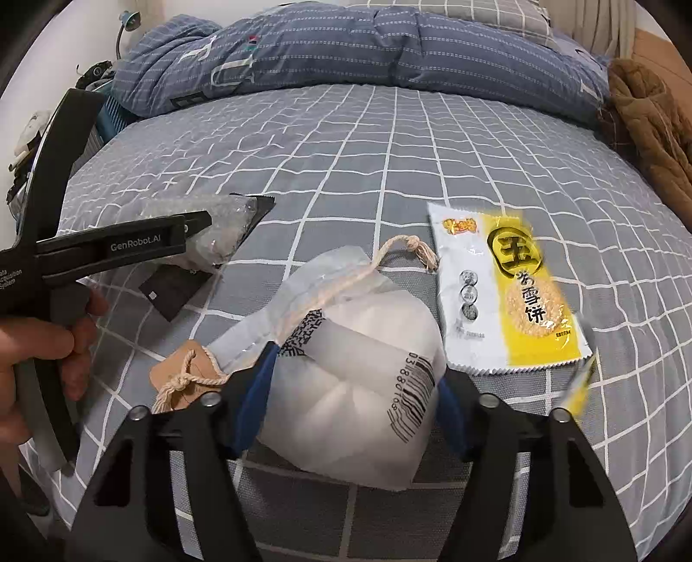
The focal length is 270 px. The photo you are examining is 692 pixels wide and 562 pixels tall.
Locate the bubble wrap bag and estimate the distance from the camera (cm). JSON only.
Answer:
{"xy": [225, 234], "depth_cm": 16.2}

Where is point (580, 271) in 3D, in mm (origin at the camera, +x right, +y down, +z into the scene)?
(169, -8, 144)

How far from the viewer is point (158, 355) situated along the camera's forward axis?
12.2 centimetres

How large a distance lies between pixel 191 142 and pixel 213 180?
0.213 meters

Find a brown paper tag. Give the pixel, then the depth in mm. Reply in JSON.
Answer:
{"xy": [164, 372], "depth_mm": 107}

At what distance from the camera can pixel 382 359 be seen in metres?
0.085

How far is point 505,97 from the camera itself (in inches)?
17.66

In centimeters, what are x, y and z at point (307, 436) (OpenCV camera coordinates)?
(-1.6, 5.4, 8.1)

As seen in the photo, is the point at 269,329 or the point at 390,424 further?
the point at 269,329

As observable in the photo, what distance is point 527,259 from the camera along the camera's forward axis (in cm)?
14.1

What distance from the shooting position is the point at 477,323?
12.2cm

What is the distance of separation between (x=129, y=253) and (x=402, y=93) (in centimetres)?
57.2

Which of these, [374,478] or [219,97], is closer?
[374,478]

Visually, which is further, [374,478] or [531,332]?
[531,332]

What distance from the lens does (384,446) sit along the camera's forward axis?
0.076m

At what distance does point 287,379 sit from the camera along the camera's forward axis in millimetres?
92

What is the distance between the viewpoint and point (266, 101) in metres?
0.460

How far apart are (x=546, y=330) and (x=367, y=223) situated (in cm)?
12.8

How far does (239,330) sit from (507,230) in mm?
177

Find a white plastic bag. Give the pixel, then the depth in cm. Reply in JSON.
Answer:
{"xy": [359, 389], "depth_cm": 8.3}
